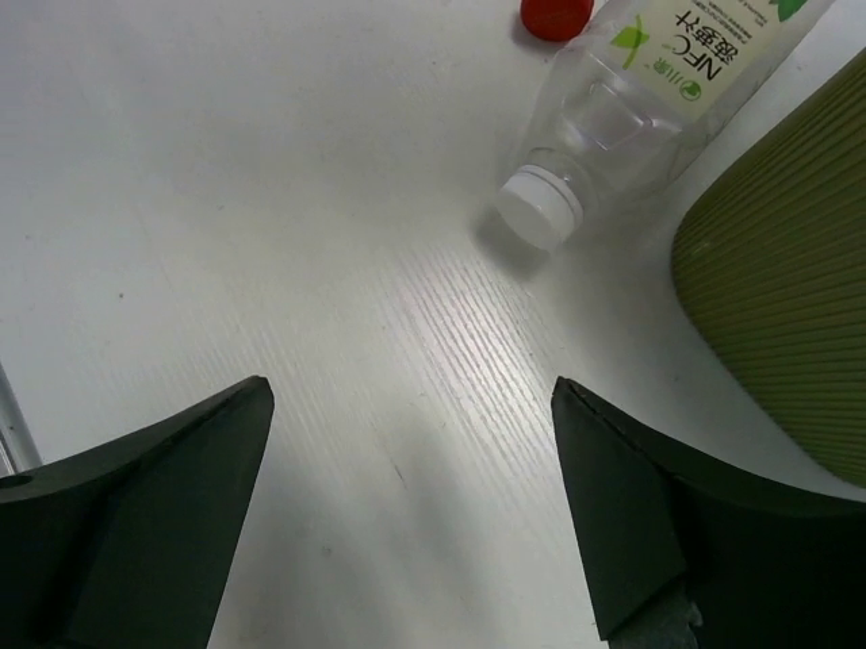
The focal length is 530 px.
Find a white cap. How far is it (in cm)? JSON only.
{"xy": [536, 203], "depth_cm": 23.6}
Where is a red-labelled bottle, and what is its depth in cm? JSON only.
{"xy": [558, 20], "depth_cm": 29.6}
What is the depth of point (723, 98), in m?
0.227
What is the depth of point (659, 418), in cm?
28.1
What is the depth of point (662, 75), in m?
0.222
